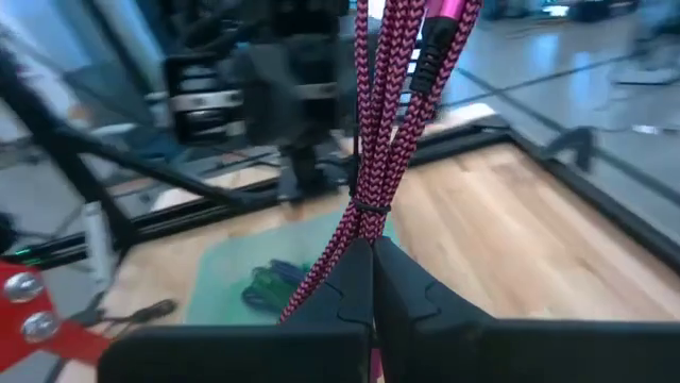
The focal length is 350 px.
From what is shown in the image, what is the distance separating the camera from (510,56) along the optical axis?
3.26 m

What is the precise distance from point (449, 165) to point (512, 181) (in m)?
0.11

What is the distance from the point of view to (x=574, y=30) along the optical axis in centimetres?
337.7

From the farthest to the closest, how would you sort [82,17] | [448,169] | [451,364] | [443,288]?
[82,17]
[448,169]
[443,288]
[451,364]

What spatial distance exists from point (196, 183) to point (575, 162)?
620 mm

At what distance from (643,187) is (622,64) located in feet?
4.96

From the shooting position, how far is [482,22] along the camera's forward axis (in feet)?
14.46

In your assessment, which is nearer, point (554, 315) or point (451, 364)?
point (451, 364)

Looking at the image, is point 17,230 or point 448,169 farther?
point 17,230

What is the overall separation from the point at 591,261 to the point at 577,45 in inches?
140.91

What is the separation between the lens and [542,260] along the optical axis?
0.40 meters

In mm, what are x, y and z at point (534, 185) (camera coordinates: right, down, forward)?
(293, -12, 506)

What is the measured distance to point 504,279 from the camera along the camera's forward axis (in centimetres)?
39.1

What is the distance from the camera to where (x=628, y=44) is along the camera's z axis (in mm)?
2825

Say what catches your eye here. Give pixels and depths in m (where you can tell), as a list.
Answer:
- green mat (245,279): 0.486 m
- pink cable (388,117)

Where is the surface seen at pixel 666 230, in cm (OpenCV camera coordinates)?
(36.1, 4.0, 37.3)

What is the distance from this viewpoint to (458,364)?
0.156 feet

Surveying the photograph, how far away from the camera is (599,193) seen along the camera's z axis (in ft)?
1.45
